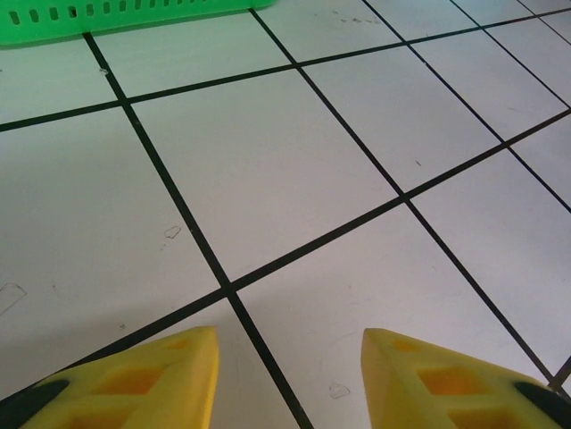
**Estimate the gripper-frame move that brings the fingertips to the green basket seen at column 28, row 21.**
left by 10.9 centimetres, up by 8.0 centimetres, forward by 9.8 centimetres

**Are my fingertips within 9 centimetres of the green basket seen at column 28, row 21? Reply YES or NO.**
NO

